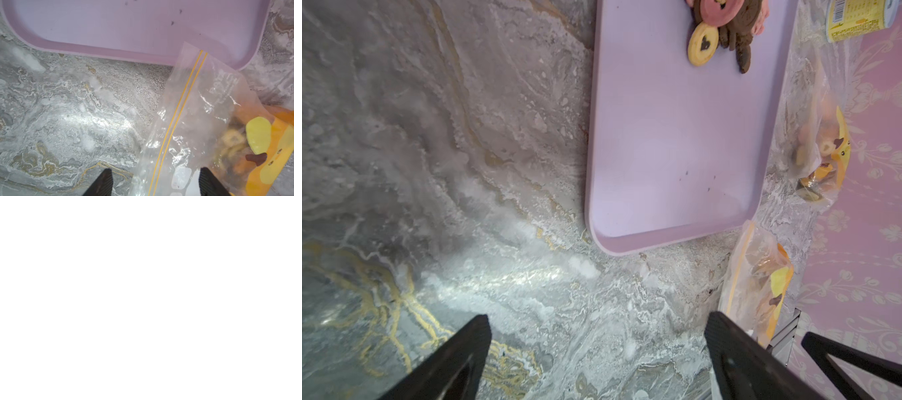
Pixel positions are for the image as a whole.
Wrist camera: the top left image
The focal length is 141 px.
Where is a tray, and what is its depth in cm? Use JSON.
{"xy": [127, 6], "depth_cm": 14.9}
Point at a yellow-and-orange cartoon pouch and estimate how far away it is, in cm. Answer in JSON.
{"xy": [268, 146], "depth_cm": 16.2}
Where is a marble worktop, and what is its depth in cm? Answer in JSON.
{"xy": [40, 114], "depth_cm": 16.7}
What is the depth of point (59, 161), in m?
0.185
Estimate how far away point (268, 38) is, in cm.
18.6
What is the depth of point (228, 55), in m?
0.180
